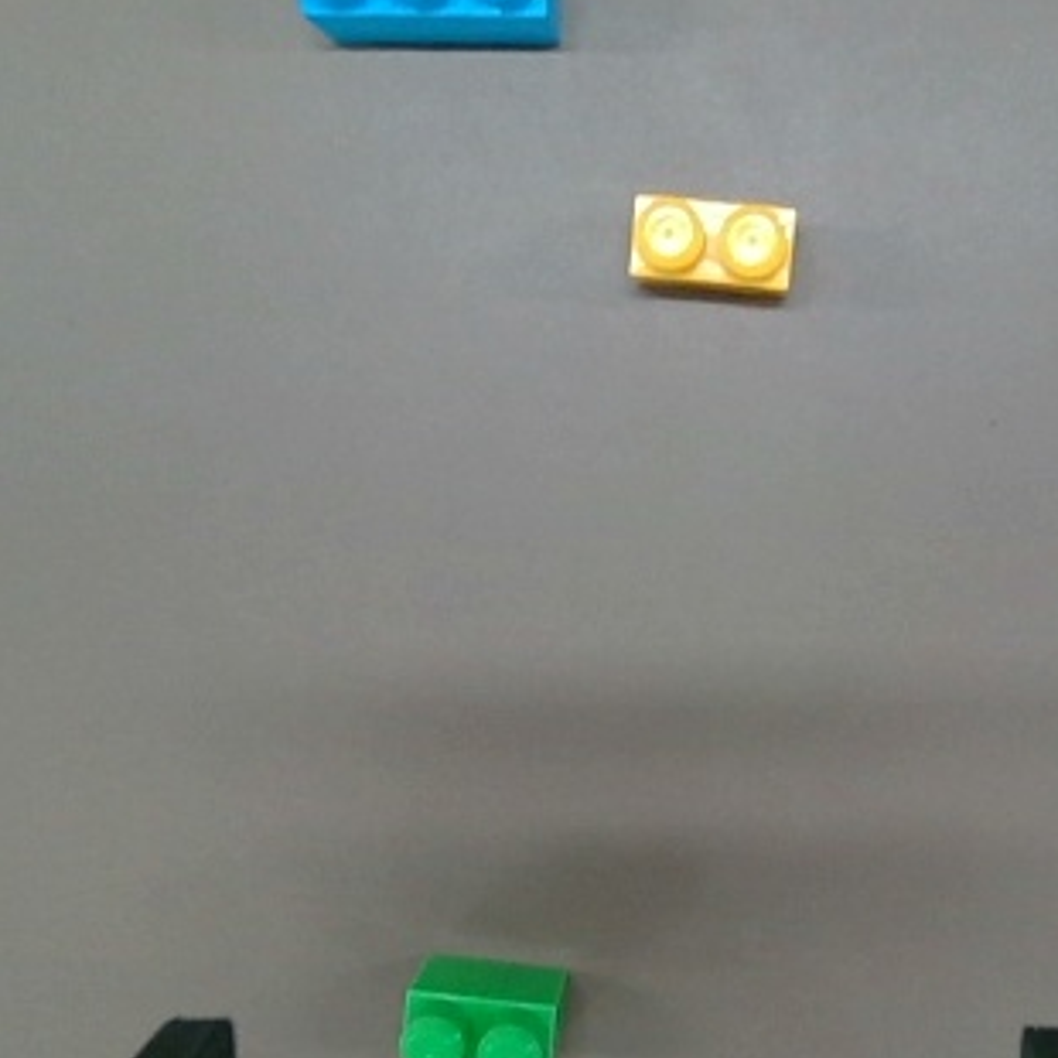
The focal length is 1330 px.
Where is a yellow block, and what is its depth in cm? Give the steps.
Location: (711, 247)
Endpoints: (632, 239), (792, 252)
Span in pixels = √((792 − 632)² + (252 − 239)²) = 161 px
Physical span ≈ 6.0 cm
Distance from the camera = focal length × physical span ÷ span in pixels = 1330 × 6.0 ÷ 161 = 49.6 cm
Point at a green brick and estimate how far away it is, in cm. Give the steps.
Location: (489, 1015)
Endpoints: (404, 1011), (556, 1030)
Span in pixels = √((556 − 404)² + (1030 − 1011)²) = 153 px
Physical span ≈ 6.3 cm
Distance from the camera = focal length × physical span ÷ span in pixels = 1330 × 6.3 ÷ 153 = 54.8 cm
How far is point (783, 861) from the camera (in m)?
0.575
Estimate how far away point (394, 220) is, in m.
0.542
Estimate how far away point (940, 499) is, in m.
0.556
